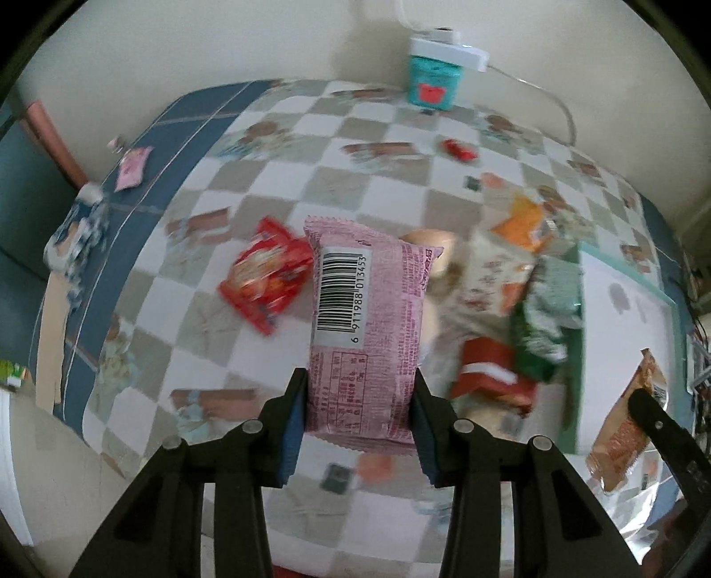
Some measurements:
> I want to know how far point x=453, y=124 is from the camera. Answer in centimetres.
Its depth is about 33.4 cm.
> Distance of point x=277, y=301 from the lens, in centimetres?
The camera is 21.8 cm from point x=277, y=301.
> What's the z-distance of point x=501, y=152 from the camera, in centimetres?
31.3 cm from the camera.
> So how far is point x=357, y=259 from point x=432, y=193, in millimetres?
Roughly 227 mm in a straight line.
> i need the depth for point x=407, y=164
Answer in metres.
0.296 m, roughly.
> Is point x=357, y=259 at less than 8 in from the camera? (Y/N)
Y.
